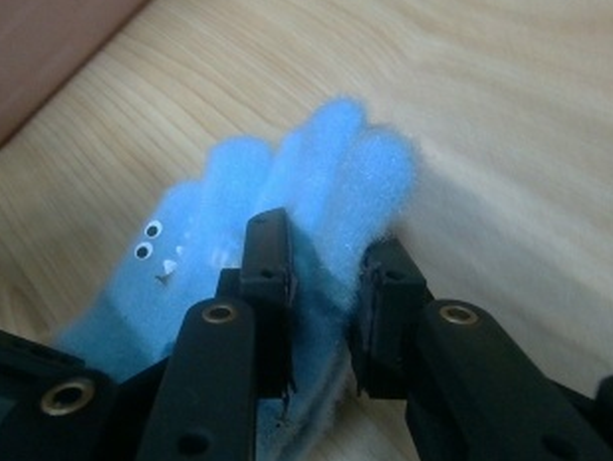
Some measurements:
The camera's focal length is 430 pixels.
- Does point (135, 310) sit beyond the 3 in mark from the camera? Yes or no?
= yes
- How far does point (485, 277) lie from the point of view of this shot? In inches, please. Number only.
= 5.0
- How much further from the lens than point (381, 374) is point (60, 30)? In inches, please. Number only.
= 5.0
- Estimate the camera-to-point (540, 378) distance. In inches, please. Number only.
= 2.3
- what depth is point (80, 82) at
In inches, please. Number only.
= 8.8
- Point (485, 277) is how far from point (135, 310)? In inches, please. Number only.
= 3.8
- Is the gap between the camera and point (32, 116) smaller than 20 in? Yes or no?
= yes
